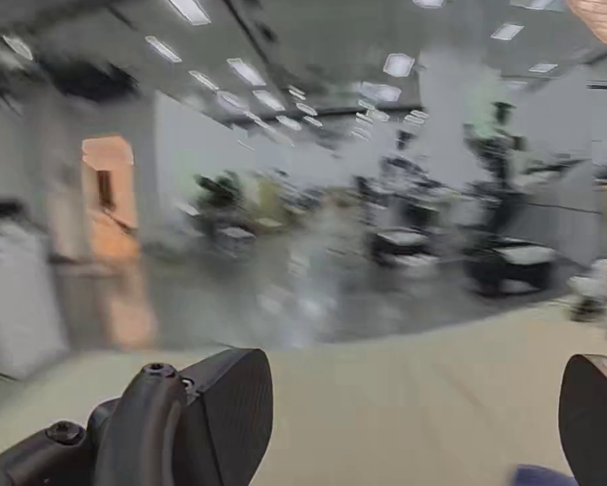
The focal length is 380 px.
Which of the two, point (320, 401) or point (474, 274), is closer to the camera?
point (320, 401)

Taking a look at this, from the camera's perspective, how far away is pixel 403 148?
412.3cm

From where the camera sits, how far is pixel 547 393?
0.641 m

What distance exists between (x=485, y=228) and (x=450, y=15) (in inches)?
194.12

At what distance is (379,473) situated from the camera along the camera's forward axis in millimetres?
564

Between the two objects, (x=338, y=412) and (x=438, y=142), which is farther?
(x=438, y=142)

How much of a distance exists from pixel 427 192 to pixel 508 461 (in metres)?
3.848

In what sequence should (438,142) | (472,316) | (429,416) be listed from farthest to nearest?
(438,142) → (472,316) → (429,416)

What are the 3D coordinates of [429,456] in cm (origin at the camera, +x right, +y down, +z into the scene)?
(19.0, 38.0, 57.6)

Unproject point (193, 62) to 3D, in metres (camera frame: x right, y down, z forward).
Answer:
(-2.485, -3.577, 7.263)

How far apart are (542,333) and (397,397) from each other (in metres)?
0.484

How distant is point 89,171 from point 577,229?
7.987m

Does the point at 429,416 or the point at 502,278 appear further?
the point at 502,278

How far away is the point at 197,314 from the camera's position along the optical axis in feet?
11.242

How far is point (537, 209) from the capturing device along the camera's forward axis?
139.50 inches

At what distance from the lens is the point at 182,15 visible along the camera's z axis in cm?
437.6

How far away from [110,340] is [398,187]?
318.1 cm

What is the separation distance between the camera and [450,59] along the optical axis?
18.573 feet

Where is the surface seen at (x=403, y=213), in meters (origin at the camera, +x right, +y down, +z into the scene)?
(1.162, -0.345, 4.338)

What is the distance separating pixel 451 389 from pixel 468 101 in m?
6.089

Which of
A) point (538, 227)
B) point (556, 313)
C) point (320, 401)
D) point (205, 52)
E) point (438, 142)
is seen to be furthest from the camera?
point (205, 52)

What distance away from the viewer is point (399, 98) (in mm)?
7687

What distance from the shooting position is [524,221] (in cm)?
389.6
